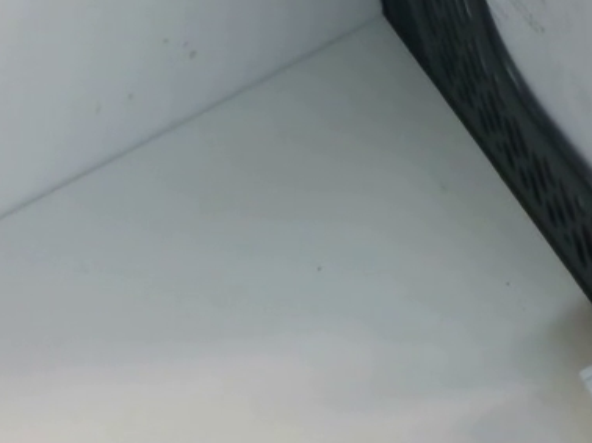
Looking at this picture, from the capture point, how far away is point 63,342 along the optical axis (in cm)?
53.7

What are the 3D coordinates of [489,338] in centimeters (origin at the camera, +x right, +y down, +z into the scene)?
(9.9, 6.0, 48.0)

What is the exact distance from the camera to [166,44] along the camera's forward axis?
524 mm

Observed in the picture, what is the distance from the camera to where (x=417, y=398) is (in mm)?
474

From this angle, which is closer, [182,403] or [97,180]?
[182,403]

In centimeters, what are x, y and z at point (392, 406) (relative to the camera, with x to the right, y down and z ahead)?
(4.9, 9.3, 47.6)

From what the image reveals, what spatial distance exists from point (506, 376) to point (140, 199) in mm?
241

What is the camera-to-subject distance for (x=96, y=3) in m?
0.480

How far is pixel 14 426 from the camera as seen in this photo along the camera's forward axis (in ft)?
1.706

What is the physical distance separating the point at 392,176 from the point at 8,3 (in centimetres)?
22.0

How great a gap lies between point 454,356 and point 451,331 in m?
0.014

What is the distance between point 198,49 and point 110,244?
125 mm

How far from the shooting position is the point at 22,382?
53.1 centimetres

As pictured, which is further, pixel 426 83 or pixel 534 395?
pixel 426 83

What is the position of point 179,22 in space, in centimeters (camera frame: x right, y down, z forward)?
(-6.2, -10.7, 51.5)

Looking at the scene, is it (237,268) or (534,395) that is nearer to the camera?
(534,395)

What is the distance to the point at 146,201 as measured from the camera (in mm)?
570

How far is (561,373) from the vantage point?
46.3 cm

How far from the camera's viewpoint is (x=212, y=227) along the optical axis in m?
0.551

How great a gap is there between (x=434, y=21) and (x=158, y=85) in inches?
6.48

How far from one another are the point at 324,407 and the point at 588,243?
0.157 meters
